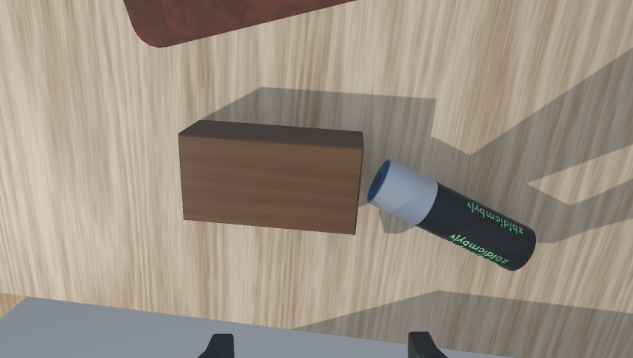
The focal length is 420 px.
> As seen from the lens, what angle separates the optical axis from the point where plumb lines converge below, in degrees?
21
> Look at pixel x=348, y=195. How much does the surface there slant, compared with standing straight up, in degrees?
90
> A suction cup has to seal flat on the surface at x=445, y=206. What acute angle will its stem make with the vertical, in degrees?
30
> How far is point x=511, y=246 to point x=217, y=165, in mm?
124
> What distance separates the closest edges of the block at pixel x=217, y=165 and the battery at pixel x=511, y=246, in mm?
4
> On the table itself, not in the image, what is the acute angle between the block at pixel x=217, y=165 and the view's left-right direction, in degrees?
3
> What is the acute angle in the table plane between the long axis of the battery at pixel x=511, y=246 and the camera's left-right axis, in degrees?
26
